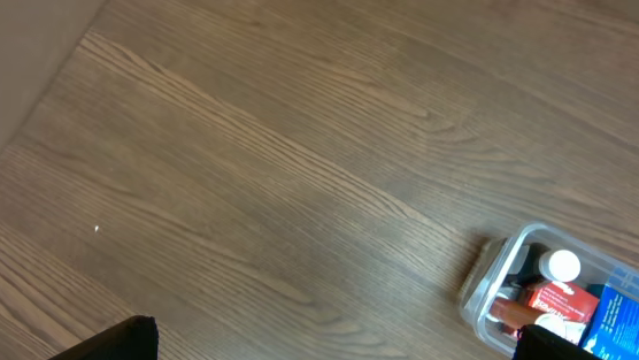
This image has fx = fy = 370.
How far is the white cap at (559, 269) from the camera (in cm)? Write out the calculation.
Real size ~ 2.9 cm
Opposite edges: (559, 250), (559, 281)
Size in pixels = 281 - 250 = 31 px
Distance from the camera = focal length * real size / size in pixels = 370 * 2.9 / 31 = 34.6 cm
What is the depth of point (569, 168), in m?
0.476
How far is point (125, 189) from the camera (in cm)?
48.3
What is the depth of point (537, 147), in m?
0.480
